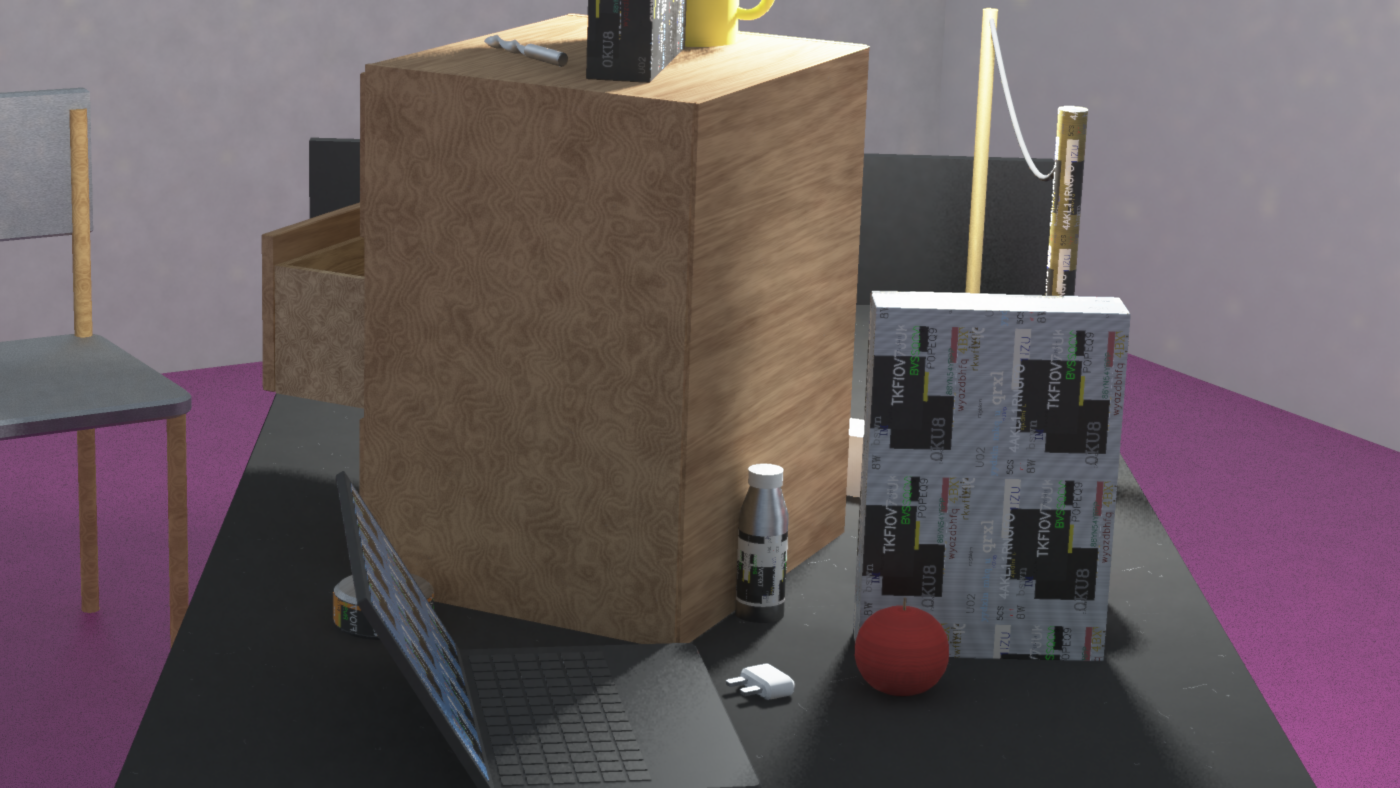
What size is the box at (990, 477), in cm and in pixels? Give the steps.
Actual size ≈ 31.1 cm
Opposite edges: (981, 657), (1001, 295)
Apparent size = √((1001 − 981)² + (657 − 295)²) = 363 px
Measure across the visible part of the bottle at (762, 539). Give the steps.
Actual size ≈ 14.1 cm
Opposite edges: (759, 622), (766, 464)
Apparent size = √((766 − 759)² + (622 − 464)²) = 158 px
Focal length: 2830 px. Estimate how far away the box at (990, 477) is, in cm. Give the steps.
Depth = focal length × actual size ÷ apparent size = 2830 × 31.1 ÷ 363 = 242.5 cm
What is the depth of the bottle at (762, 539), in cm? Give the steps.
Depth = focal length × actual size ÷ apparent size = 2830 × 14.1 ÷ 158 = 252.6 cm
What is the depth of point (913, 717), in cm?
227.5
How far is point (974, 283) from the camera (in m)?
3.199
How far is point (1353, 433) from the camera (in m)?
5.814
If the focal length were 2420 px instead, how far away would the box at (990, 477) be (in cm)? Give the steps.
Depth = focal length × actual size ÷ apparent size = 2420 × 31.1 ÷ 363 = 207.3 cm
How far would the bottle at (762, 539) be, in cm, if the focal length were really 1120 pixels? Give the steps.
Depth = focal length × actual size ÷ apparent size = 1120 × 14.1 ÷ 158 = 99.9 cm
